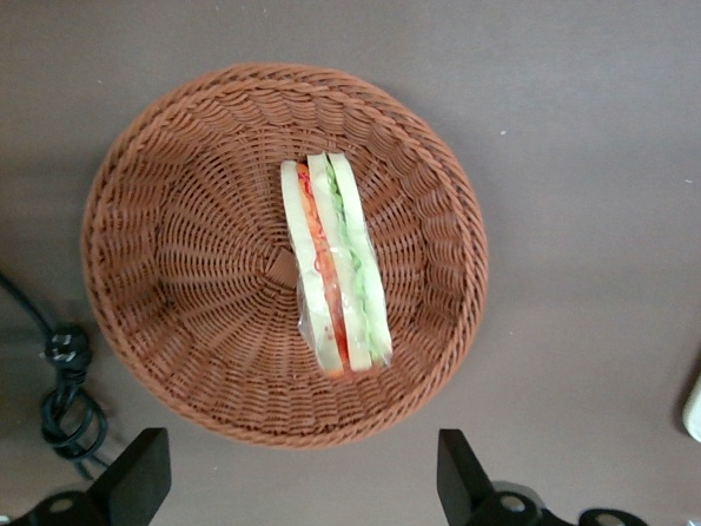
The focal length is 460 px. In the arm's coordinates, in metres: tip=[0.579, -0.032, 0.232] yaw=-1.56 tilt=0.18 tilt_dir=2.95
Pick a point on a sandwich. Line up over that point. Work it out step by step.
Sandwich: at (344, 313)
Going straight down, the gripper lands at: (326, 311)
Offset right in the picture ≈ 0.011 m
Offset up in the picture ≈ -0.001 m
Picture right, in the arm's axes = (cos(yaw), sin(yaw)) = (cos(-1.56), sin(-1.56)) = (0.011, -1.000)
Picture up, in the arm's axes = (-sin(yaw), cos(yaw)) = (1.000, 0.011)
Move = offset right · picture right + offset up · picture up = 0.011 · (0.011, -1.000) + (-0.001) · (1.000, 0.011) = (-0.001, -0.011) m
Target = tip + move = (0.579, -0.032) + (-0.001, -0.011) = (0.578, -0.043) m
Length of the move = √((-0.001)² + (-0.011)²) = 0.011 m
Lined up to begin with (within 0.02 m)? 0.011 < 0.02, so yes
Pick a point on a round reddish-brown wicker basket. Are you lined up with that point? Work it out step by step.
Round reddish-brown wicker basket: at (190, 265)
Going straight down, the gripper lands at: (326, 311)
Offset right in the picture ≈ -0.116 m
Offset up in the picture ≈ -0.001 m
Picture right, in the arm's axes = (cos(yaw), sin(yaw)) = (cos(-1.56), sin(-1.56)) = (0.011, -1.000)
Picture up, in the arm's axes = (-sin(yaw), cos(yaw)) = (1.000, 0.011)
Move = offset right · picture right + offset up · picture up = -0.116 · (0.011, -1.000) + (-0.001) · (1.000, 0.011) = (-0.002, 0.116) m
Target = tip + move = (0.579, -0.032) + (-0.002, 0.116) = (0.577, 0.084) m
Length of the move = √((-0.002)² + 0.116²) = 0.116 m
Lined up (within 0.02 m)? 0.116 ≥ 0.02, so no
